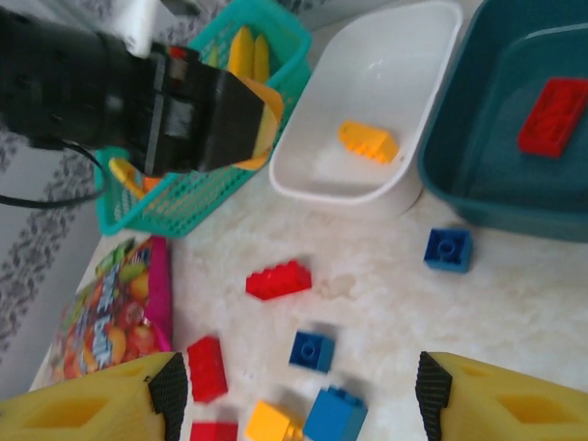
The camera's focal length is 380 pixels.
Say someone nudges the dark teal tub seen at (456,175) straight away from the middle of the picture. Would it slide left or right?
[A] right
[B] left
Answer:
A
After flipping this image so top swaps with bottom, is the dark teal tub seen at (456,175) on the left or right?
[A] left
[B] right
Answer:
B
